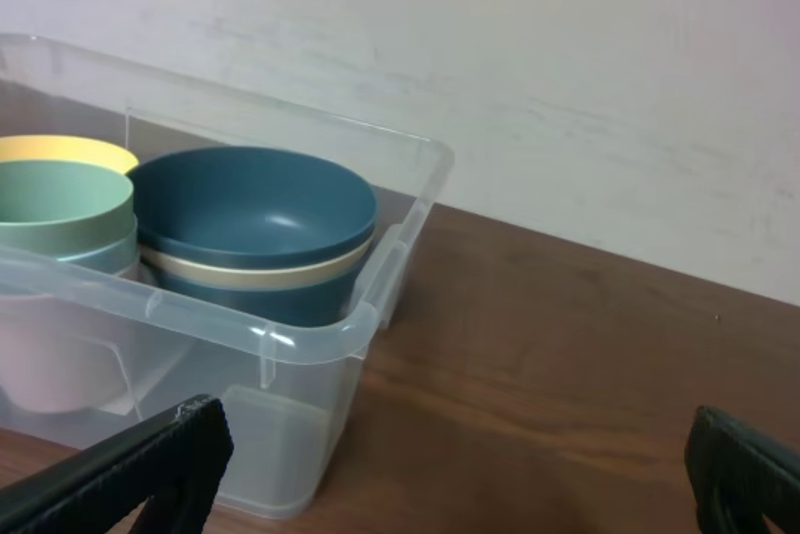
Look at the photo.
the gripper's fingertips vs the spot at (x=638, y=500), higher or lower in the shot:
higher
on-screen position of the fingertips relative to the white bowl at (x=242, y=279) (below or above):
below
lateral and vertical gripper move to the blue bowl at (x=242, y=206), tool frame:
left: 16.8 cm, down: 4.5 cm
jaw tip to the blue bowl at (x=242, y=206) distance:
34.1 cm
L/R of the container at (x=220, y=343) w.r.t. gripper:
left
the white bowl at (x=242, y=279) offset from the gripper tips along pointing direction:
15.9 cm
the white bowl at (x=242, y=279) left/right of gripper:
left
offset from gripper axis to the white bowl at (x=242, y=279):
left: 11.3 cm, down: 4.3 cm
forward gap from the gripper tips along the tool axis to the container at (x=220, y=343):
5.9 cm
